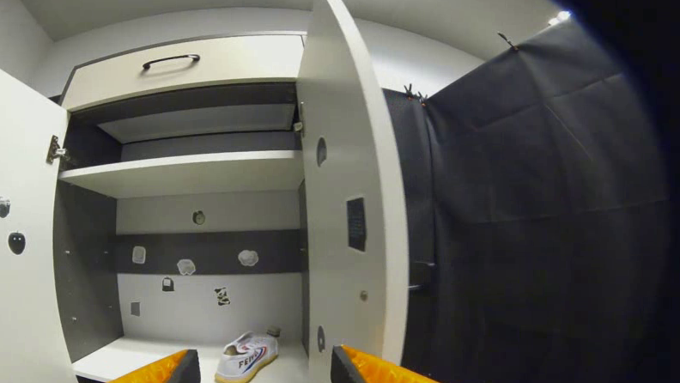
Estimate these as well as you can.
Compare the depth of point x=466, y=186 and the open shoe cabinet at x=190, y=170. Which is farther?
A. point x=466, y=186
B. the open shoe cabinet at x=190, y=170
A. point x=466, y=186
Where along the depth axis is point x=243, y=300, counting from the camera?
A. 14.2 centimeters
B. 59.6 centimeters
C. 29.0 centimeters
B. 59.6 centimeters
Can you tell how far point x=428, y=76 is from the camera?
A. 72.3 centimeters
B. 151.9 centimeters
B. 151.9 centimeters
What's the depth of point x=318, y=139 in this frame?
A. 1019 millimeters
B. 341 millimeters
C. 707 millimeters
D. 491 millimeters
B. 341 millimeters
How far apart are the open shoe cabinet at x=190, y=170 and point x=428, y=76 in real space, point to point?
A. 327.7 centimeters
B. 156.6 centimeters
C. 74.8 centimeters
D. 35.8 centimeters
B. 156.6 centimeters
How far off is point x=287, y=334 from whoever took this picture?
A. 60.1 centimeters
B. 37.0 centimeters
A. 60.1 centimeters
